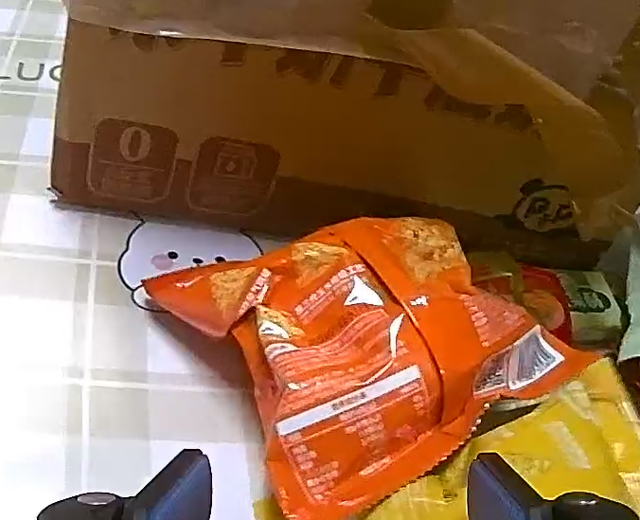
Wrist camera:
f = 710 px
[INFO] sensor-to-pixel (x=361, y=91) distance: 257 millimetres
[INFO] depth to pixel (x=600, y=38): 241 millimetres
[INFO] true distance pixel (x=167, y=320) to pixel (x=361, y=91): 112 millimetres
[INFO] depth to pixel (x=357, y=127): 270 millimetres
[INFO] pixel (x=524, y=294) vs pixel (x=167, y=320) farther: pixel (x=524, y=294)
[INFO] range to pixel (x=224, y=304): 236 millimetres
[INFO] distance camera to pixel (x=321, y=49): 237 millimetres
